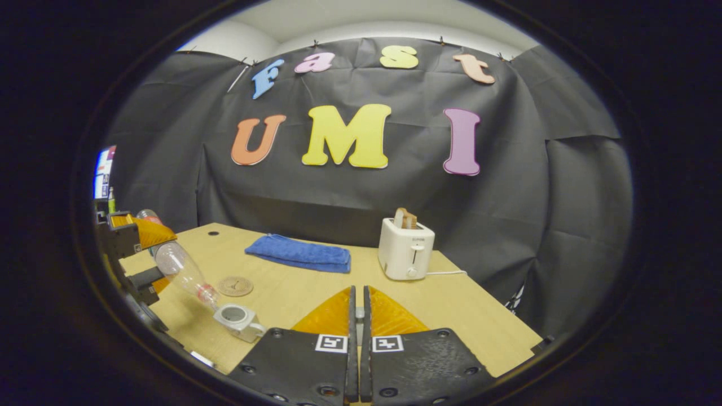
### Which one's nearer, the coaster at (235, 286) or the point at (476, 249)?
coaster at (235, 286)

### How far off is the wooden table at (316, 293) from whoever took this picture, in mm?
368

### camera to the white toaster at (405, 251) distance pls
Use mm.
432

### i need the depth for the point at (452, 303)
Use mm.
322

